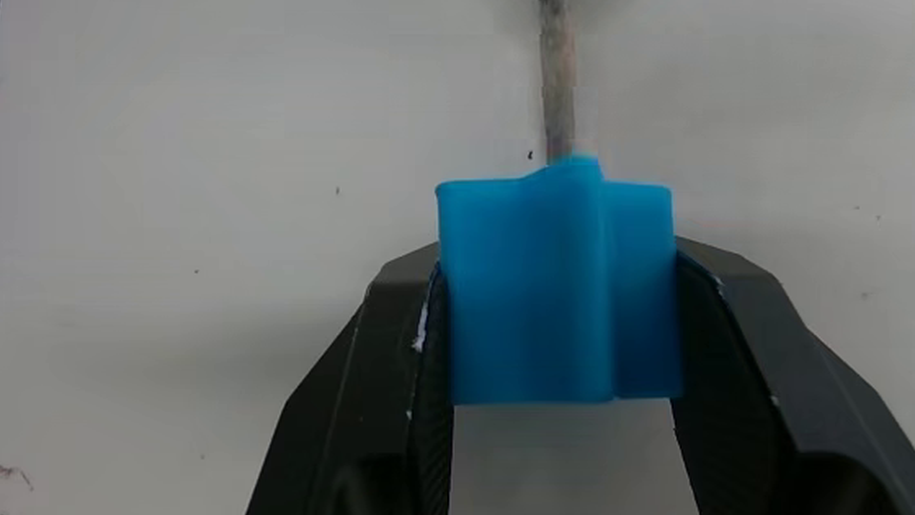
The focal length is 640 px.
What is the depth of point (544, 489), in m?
0.079
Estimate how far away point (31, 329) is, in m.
0.102
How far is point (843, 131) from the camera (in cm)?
10.7
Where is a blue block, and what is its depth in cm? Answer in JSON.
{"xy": [556, 257], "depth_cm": 7.8}
